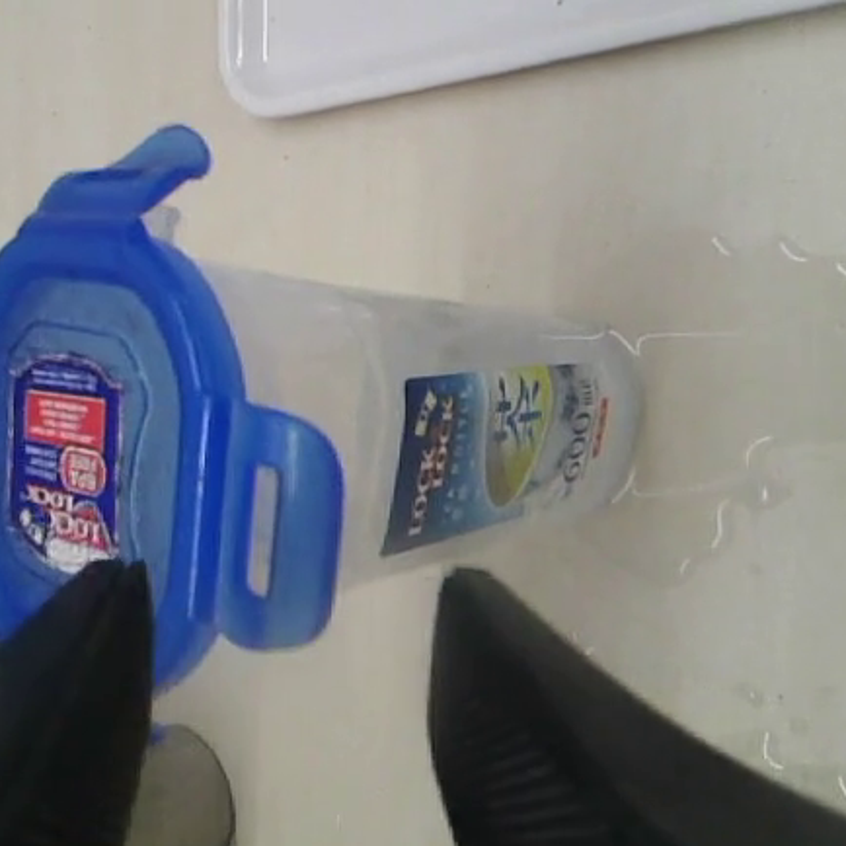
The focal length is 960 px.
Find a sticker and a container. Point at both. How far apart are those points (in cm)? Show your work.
Sticker: at (63, 400), depth ≈ 16.6 cm
Container: at (275, 439), depth ≈ 13.9 cm
Difference across the image ≈ 3.8 cm
Depth difference = 16.6 − 13.9 = 2.7 cm
Distance = √(difference across the image² + depth difference²) = √(3.8² + 2.7²) = 4.7 cm
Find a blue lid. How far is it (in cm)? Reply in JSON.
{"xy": [108, 437], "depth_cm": 15.8}
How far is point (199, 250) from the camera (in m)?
0.403
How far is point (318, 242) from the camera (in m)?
0.355
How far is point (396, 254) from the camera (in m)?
0.330
